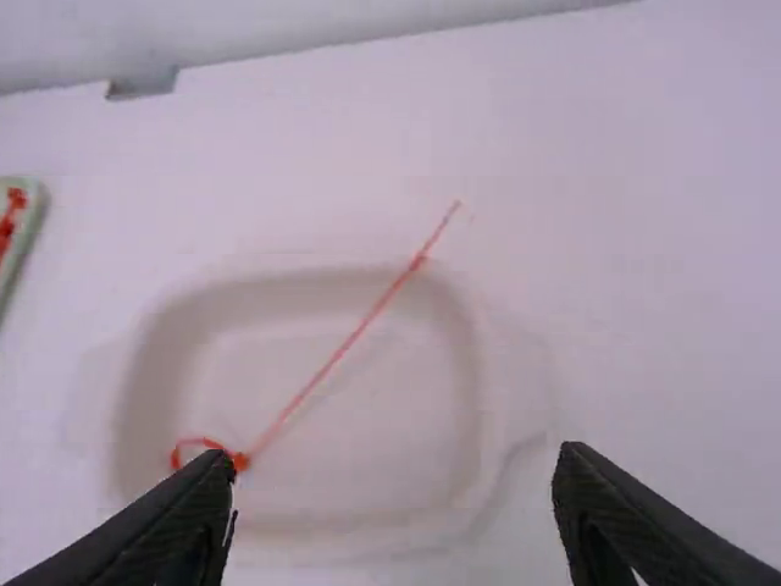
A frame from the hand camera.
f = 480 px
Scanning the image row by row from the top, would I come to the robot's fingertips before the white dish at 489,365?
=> No.
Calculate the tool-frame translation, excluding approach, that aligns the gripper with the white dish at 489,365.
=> 0.045 m right, then 0.056 m down.
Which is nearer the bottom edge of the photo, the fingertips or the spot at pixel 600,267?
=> The fingertips.
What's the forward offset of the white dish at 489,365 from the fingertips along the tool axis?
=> 0.122 m.
